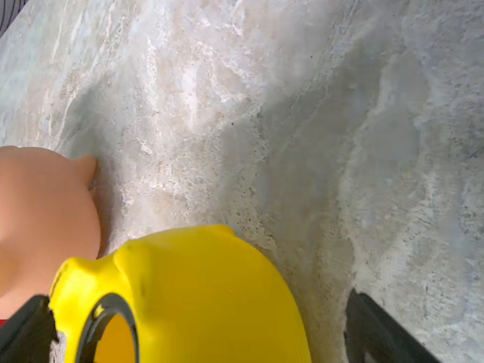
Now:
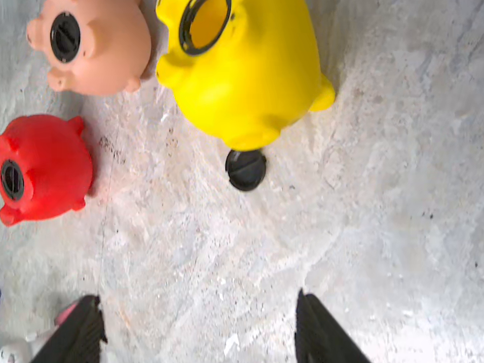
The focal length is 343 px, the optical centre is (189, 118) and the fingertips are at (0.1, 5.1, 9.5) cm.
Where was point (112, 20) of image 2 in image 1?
[30, 234]
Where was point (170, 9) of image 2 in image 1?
[68, 312]
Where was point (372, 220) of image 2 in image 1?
out of view
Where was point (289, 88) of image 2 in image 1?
out of view
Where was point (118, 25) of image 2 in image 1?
[39, 239]
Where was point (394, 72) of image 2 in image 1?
out of view
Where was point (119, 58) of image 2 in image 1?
[41, 283]
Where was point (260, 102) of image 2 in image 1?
out of view
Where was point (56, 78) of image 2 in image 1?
out of view
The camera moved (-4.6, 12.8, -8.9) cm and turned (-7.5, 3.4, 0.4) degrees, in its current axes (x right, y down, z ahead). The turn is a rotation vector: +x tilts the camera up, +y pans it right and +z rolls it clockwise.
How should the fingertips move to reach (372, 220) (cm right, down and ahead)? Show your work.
Same point in image 1: out of view, so can't triangulate
Depth ≈ 23.6 cm
Right of the camera ≈ 12.6 cm
Down from the camera ≈ 6.5 cm
Offset = (right, down, depth) - fingertips = (12.6, 6.5, 23.6) - (0.1, 5.1, 9.5) = (12.5, 1.4, 14.1) cm
Between the fingers? no
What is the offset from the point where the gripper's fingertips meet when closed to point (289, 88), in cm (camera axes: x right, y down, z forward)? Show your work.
Same point in image 1: out of view, so can't triangulate
Depth ≈ 20.2 cm
Right of the camera ≈ 5.9 cm
Down from the camera ≈ -1.6 cm
Offset = (right, down, depth) - fingertips = (5.9, -1.6, 20.2) - (0.1, 5.1, 9.5) = (5.8, -6.7, 10.7) cm
Between the fingers? no
